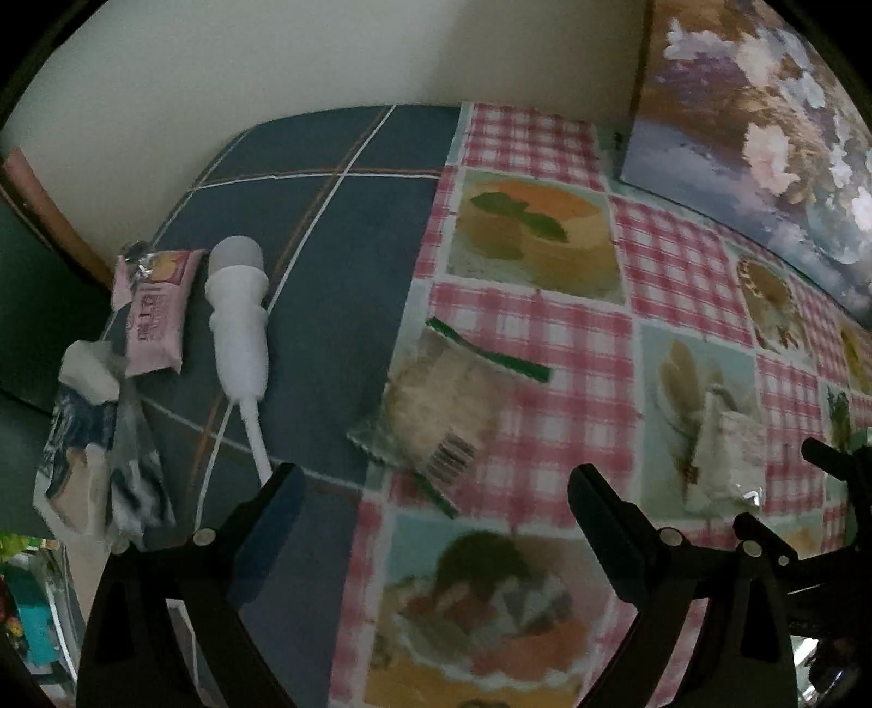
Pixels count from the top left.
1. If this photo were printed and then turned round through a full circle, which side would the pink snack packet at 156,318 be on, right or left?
Left
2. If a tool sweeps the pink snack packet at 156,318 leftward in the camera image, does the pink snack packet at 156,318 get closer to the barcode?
No
